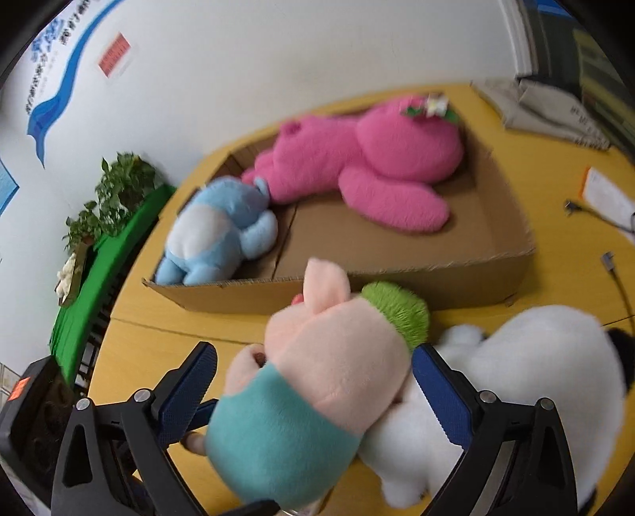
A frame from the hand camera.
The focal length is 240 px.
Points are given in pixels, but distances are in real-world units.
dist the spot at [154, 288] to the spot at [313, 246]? around 22.5 cm
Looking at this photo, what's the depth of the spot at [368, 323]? around 13.0 cm
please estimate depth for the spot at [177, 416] around 6.7 cm
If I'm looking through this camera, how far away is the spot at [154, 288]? around 28.3 cm
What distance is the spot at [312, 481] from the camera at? around 9.5 cm
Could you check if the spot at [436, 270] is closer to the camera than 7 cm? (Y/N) N
